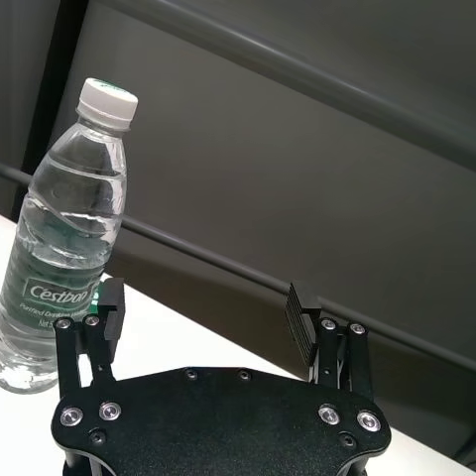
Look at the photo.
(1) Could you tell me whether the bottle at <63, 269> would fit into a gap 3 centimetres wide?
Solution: No.
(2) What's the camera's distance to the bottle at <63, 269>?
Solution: About 23.0 centimetres.
